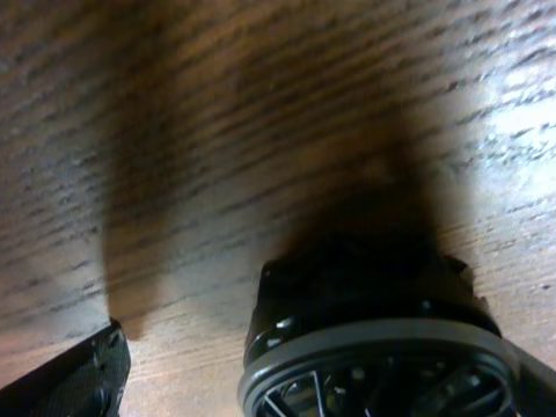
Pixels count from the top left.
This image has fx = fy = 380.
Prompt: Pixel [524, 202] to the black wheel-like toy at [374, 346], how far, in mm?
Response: I'd say 38 mm.

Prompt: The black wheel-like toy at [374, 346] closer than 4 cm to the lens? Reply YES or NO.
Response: NO

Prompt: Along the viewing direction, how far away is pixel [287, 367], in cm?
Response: The depth is 6.1 cm.

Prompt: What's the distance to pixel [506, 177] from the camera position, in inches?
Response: About 2.5 in from the camera.

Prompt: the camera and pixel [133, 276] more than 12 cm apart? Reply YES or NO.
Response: NO

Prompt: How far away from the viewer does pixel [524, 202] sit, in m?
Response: It's about 0.067 m away.

